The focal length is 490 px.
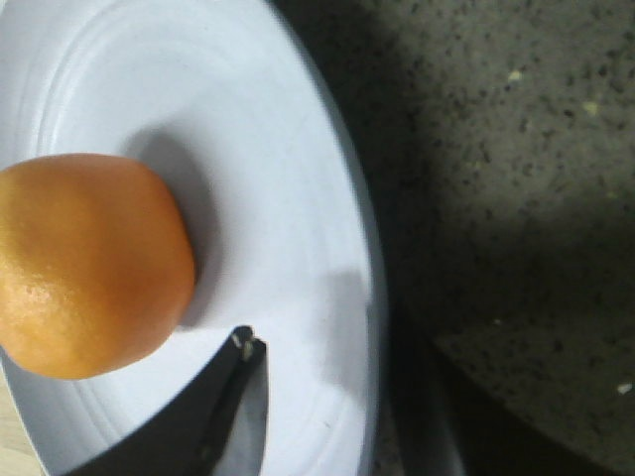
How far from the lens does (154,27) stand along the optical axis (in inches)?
6.59

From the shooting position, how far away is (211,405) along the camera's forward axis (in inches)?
3.13

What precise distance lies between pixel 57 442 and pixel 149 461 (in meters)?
0.20

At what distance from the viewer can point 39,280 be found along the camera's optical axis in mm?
133

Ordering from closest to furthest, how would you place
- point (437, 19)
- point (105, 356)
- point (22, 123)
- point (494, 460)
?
point (494, 460) → point (437, 19) → point (105, 356) → point (22, 123)

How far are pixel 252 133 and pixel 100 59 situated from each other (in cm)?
8.5

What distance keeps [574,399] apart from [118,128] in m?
0.18

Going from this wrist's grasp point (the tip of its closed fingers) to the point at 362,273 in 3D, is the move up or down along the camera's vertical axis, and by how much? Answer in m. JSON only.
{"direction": "up", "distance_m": 0.022}

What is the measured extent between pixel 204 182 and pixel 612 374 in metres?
0.13

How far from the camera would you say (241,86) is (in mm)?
147

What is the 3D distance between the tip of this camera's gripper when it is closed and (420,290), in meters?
0.03

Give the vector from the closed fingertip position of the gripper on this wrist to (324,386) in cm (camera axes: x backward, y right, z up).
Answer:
(-2.5, 0.0, -1.4)

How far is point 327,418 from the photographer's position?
14.2 centimetres

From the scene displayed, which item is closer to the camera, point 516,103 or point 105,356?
point 516,103

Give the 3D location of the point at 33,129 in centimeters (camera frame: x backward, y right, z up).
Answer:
(-22.7, -12.9, 4.5)

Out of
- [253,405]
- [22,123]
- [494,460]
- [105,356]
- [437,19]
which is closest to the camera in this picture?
[494,460]

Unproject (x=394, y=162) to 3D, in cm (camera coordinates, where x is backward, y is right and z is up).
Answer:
(-12.7, 2.1, 1.7)

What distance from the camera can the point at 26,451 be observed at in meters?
0.29

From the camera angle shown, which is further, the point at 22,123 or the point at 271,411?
the point at 22,123

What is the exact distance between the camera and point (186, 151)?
0.17 m

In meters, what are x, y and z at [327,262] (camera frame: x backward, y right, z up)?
(-0.135, 0.004, -0.010)

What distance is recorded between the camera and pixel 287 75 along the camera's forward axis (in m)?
0.13

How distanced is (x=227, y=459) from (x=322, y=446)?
7.9 cm

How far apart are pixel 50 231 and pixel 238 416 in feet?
0.28

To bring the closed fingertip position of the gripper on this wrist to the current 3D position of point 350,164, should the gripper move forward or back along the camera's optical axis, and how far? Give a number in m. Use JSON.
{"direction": "back", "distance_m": 0.018}

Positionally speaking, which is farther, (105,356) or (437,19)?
(105,356)

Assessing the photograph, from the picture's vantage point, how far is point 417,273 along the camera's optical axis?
127 mm
